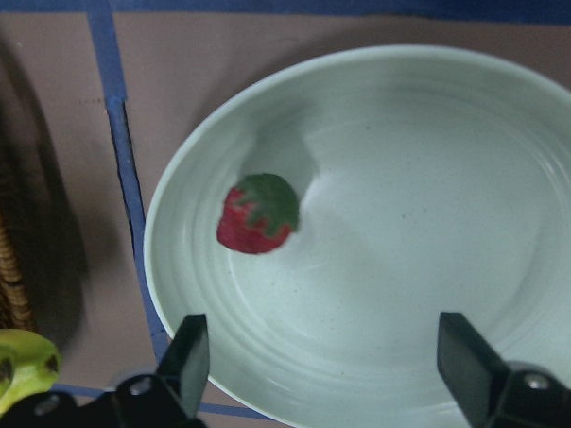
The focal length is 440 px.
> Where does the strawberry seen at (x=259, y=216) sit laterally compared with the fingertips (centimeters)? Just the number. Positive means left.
2.4
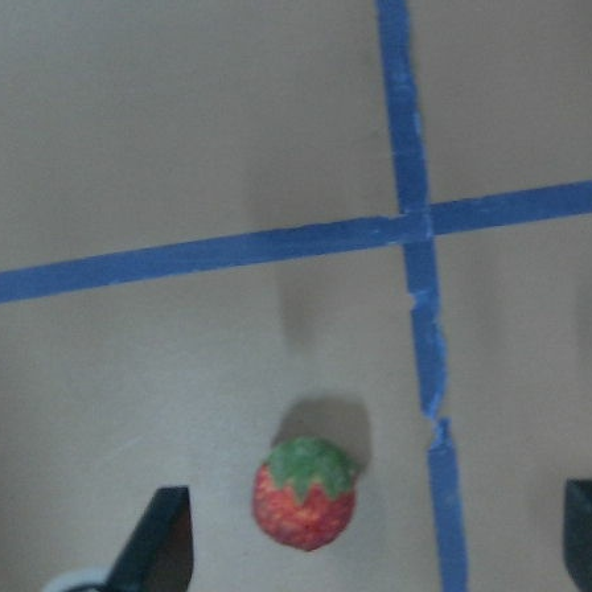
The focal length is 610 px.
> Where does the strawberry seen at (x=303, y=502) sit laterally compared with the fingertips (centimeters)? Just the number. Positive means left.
1.9
